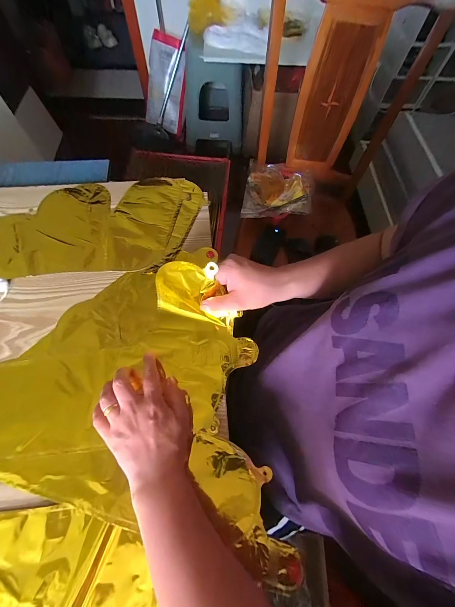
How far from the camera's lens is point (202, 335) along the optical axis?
14.15 inches

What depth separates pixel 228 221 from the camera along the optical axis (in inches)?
31.52

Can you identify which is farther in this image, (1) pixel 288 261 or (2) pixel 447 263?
(1) pixel 288 261

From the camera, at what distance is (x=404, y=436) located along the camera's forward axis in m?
0.180

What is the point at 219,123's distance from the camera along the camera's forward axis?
1723 millimetres

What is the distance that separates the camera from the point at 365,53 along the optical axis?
29.17 inches

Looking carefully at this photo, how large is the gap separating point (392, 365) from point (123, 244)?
1.361 feet

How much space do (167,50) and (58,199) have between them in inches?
67.49

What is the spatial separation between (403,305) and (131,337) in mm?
331

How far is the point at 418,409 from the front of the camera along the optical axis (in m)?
0.180

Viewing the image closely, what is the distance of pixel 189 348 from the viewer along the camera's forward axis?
35.4cm

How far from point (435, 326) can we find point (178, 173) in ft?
3.536

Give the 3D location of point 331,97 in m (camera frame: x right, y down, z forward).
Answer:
(0.333, -0.668, 0.793)

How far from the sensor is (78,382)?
0.336 metres

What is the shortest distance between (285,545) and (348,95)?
46.53 inches

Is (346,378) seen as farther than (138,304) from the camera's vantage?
No

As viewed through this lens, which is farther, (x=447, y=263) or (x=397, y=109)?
(x=397, y=109)

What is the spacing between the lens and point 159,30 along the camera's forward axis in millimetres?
1382

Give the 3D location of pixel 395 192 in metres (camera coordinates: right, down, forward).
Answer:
(0.918, -0.611, 1.358)

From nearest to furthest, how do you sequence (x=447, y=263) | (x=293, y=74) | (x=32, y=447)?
1. (x=447, y=263)
2. (x=32, y=447)
3. (x=293, y=74)

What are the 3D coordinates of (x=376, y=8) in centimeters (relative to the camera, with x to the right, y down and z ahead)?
(40.3, -80.4, 66.8)

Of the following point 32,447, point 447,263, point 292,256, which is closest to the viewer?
point 447,263

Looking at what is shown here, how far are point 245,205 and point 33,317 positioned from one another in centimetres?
67.2
